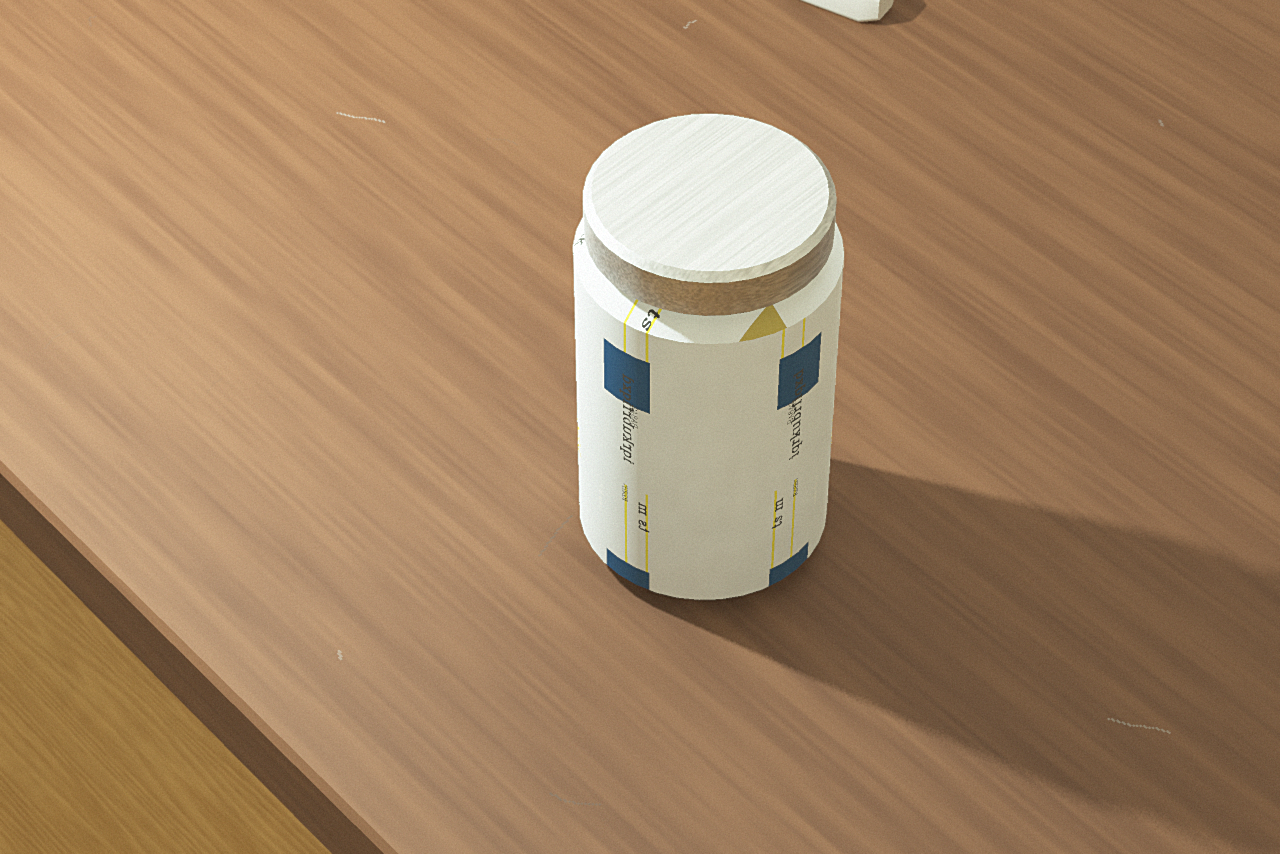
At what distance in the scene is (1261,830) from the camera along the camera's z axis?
729 mm

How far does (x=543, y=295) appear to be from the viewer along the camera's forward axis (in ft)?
2.845

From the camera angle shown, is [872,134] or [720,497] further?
[872,134]

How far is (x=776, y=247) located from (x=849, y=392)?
0.144m

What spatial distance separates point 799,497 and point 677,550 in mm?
35

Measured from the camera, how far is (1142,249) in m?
0.881

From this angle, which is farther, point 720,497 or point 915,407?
point 915,407

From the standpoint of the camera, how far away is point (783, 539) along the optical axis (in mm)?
768

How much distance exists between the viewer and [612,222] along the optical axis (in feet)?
2.320

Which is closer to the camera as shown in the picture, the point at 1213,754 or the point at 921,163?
the point at 1213,754

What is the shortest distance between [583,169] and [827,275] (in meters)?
0.203

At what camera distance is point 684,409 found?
2.373ft

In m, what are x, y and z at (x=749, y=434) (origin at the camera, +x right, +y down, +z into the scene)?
(0.028, 0.002, 0.731)

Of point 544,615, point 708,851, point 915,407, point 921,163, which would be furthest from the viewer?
point 921,163

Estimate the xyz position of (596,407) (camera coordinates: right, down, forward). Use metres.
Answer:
(-0.011, -0.005, 0.744)

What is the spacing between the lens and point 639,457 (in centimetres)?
74.2

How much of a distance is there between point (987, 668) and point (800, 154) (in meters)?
0.149

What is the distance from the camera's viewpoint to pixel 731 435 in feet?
2.395

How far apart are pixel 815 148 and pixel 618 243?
0.225 metres

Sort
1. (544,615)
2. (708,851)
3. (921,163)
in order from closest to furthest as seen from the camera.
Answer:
(708,851)
(544,615)
(921,163)

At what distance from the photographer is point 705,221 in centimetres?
70.7

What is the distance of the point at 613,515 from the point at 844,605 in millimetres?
69

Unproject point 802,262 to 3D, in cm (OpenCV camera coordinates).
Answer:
(4.0, -4.0, 70.3)
